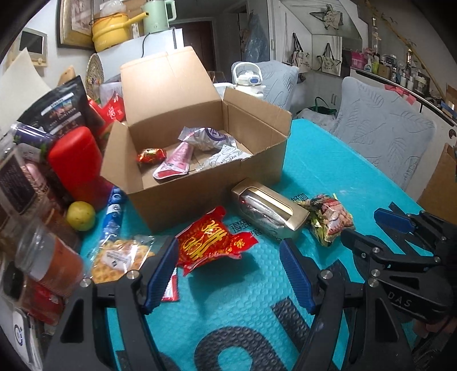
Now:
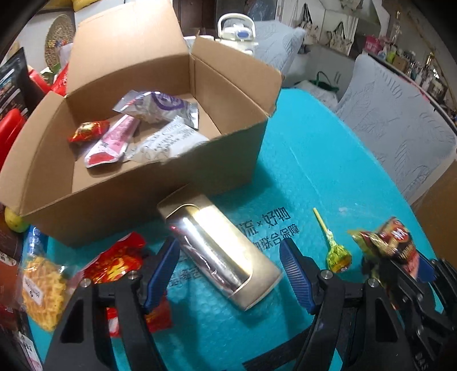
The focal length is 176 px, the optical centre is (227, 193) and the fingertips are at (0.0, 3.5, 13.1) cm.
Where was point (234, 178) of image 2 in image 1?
[270, 176]
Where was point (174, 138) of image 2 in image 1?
[232, 155]
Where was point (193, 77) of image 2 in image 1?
[227, 117]
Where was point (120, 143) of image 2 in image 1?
[183, 163]
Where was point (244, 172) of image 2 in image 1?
[275, 173]
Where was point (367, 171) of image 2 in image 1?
[358, 168]
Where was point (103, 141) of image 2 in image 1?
[166, 162]
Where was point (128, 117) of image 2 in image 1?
[183, 146]
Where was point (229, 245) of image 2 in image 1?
[279, 201]
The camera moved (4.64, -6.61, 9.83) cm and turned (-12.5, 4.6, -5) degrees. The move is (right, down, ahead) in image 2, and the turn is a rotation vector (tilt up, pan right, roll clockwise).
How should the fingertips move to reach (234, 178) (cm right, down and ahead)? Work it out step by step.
Match in image 1: (270, 176)
Lens distortion: small
With the camera's turn undone = (270, 176) rotated by (12.5, -4.6, 5) degrees = (260, 140)
Disparity in y = 140 - 178 = -38 px
Pixels from centre = 140 - 193 = -53 px
Depth = (focal length * move down - pixels from centre * move ahead) / disparity = (176 * (-6.61) - (-53) * 9.83) / (-38) = (-1163.36 - (-520.99)) / (-38) = -642.37 / (-38) = 16.9 cm
Right of the camera = (x - centre x) * depth / focal length = (234 - 227) * 16.9 / 176 = 0.7 cm
Down from the camera = (y - centre y) * depth / focal length = (178 - 193) * 16.9 / 176 = -1.4 cm
Offset = (right, down, depth) - fingertips = (0.7, -1.4, 16.9) - (0.0, 3.5, 13.1) = (0.7, -4.9, 3.8) cm
Between the fingers? no
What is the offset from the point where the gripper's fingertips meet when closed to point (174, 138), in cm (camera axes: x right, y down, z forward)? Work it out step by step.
Match in image 1: (232, 155)
Lens distortion: too large to triangulate
Estimated depth ≈ 16.4 cm
Right of the camera ≈ -5.3 cm
Down from the camera ≈ -5.5 cm
Offset = (right, down, depth) - fingertips = (-5.3, -5.5, 16.4) - (0.0, 3.5, 13.1) = (-5.3, -9.0, 3.3) cm
Between the fingers? no
